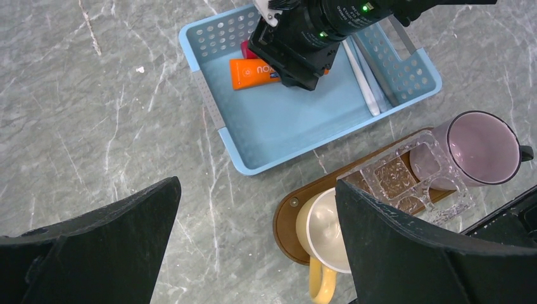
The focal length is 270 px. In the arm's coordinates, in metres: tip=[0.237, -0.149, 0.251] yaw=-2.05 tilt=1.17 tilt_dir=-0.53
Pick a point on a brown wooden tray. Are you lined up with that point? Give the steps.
Brown wooden tray: pixel (287, 209)
Spot straight below the gripper: (244, 214)
Gap right in the image ≈ 0.056 m
Gap up in the image ≈ 0.005 m
Image right, in the arm's axes = (cos(yaw), sin(yaw)) = (cos(-2.05), sin(-2.05)) = (-0.461, -0.887)
Image up, in the arm's axes = (-sin(yaw), cos(yaw)) = (0.887, -0.461)
Move = gap right · image right + gap up · image up = 0.056 · (-0.461, -0.887) + 0.005 · (0.887, -0.461) = (-0.021, -0.052) m
Target = tip + move = (0.237, -0.149) + (-0.021, -0.052) = (0.216, -0.201) m
Distance to move = √((-0.021)² + (-0.052)²) = 0.056 m
Lined up (within 0.02 m)? 0.056 ≥ 0.02, so no
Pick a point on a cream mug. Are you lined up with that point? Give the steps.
Cream mug: pixel (319, 235)
Spot straight below the gripper: (244, 214)
Gap right in the image ≈ 0.096 m
Gap up in the image ≈ -0.028 m
Image right, in the arm's axes = (cos(yaw), sin(yaw)) = (cos(-2.05), sin(-2.05)) = (-0.461, -0.887)
Image up, in the arm's axes = (-sin(yaw), cos(yaw)) = (0.887, -0.461)
Move = gap right · image right + gap up · image up = 0.096 · (-0.461, -0.887) + (-0.028) · (0.887, -0.461) = (-0.069, -0.072) m
Target = tip + move = (0.237, -0.149) + (-0.069, -0.072) = (0.168, -0.221) m
Distance to move = √((-0.069)² + (-0.072)²) = 0.100 m
Lined up (within 0.02 m)? 0.100 ≥ 0.02, so no
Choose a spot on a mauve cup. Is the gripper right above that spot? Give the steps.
Mauve cup: pixel (478, 140)
Spot straight below the gripper: (244, 214)
Gap right in the image ≈ 0.300 m
Gap up in the image ≈ 0.091 m
Image right, in the arm's axes = (cos(yaw), sin(yaw)) = (cos(-2.05), sin(-2.05)) = (-0.461, -0.887)
Image up, in the arm's axes = (-sin(yaw), cos(yaw)) = (0.887, -0.461)
Move = gap right · image right + gap up · image up = 0.300 · (-0.461, -0.887) + 0.091 · (0.887, -0.461) = (-0.058, -0.308) m
Target = tip + move = (0.237, -0.149) + (-0.058, -0.308) = (0.179, -0.457) m
Distance to move = √((-0.058)² + (-0.308)²) = 0.313 m
Lined up (within 0.02 m)? 0.313 ≥ 0.02, so no
